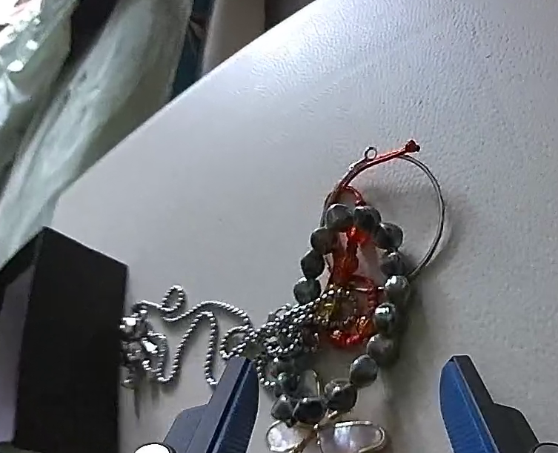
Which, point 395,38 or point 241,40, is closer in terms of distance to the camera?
point 395,38

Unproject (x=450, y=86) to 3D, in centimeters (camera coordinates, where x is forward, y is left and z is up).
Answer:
(16.0, -6.4, 5.4)

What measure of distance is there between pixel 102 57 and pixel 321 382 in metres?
0.59

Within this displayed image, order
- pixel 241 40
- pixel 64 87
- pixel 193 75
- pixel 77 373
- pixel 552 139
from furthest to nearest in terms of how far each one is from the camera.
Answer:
pixel 241 40
pixel 193 75
pixel 64 87
pixel 77 373
pixel 552 139

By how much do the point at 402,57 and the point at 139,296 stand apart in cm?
17.8

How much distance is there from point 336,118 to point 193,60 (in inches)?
24.20

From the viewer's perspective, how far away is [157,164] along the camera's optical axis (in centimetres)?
28.8

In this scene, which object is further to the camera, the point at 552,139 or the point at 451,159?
the point at 451,159

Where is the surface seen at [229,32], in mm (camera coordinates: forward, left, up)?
(862, 108, 388)

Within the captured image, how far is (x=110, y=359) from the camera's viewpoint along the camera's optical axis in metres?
0.22

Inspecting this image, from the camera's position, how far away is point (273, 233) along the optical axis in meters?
0.19

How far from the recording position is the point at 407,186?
155 millimetres

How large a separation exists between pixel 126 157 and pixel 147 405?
19.4 centimetres

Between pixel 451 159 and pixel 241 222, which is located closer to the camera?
pixel 451 159

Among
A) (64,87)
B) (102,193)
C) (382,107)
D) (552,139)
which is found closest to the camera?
(552,139)

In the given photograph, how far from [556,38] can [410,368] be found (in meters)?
0.13

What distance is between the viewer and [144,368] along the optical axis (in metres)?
0.21

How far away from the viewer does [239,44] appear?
2.901ft

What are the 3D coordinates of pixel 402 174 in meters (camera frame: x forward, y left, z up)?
(0.159, -0.044, 0.019)

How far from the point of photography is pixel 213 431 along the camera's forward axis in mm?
85

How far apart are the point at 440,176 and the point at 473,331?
0.181 ft

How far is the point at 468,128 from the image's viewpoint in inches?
5.80

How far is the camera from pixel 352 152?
18.0 cm
